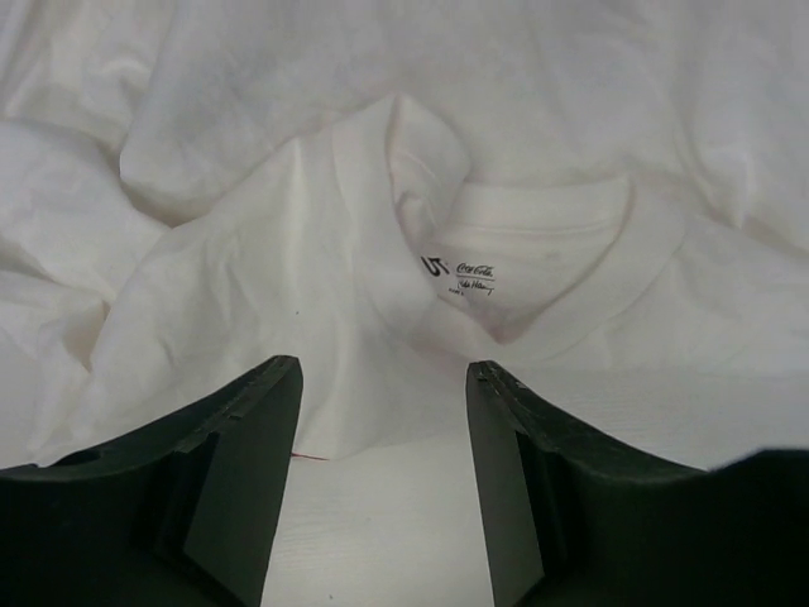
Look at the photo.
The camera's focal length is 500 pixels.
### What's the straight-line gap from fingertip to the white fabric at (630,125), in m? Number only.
0.142

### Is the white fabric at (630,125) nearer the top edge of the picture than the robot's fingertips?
yes

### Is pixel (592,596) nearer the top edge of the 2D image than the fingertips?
no

